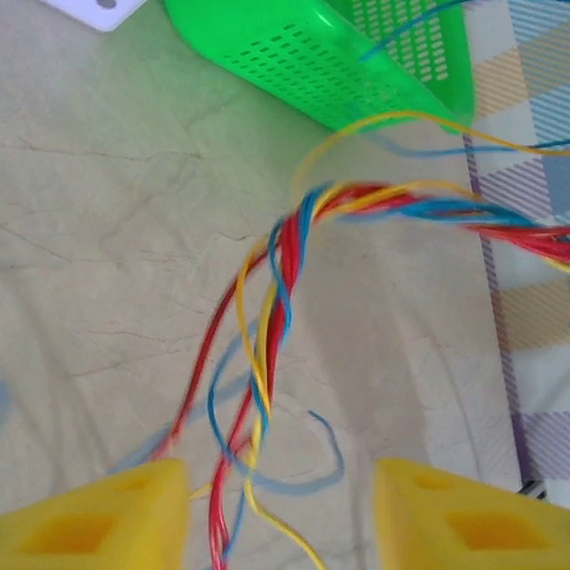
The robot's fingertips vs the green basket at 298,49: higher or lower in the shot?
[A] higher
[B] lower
B
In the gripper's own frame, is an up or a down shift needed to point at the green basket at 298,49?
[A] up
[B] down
A
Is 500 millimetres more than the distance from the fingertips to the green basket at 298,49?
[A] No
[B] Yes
B
